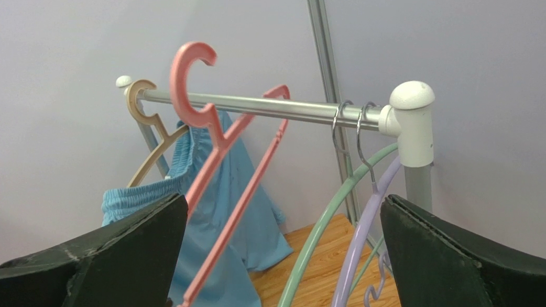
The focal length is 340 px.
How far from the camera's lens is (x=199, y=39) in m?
0.778

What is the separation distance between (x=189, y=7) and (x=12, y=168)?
1.808 feet

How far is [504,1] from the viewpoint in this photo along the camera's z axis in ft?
1.096

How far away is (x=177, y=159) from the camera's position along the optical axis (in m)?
0.680

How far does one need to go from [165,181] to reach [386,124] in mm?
434

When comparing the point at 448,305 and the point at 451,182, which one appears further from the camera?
the point at 451,182

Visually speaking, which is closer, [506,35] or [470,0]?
[506,35]

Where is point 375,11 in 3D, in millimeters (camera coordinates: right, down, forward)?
(176, -244, 578)

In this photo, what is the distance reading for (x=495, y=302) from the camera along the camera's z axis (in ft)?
0.214

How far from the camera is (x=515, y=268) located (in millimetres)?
65

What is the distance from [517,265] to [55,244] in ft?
3.400

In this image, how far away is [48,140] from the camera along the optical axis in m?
0.783

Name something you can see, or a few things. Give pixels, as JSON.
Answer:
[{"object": "green hanger", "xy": [305, 256]}, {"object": "lilac hanger", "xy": [352, 265]}]

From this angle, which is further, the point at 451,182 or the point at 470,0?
the point at 451,182

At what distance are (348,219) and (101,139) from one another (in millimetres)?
709

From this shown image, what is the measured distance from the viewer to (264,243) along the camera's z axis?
90.1 cm

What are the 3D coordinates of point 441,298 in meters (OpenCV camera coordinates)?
(0.045, 0.039, 0.088)

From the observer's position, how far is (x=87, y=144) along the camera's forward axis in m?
0.806
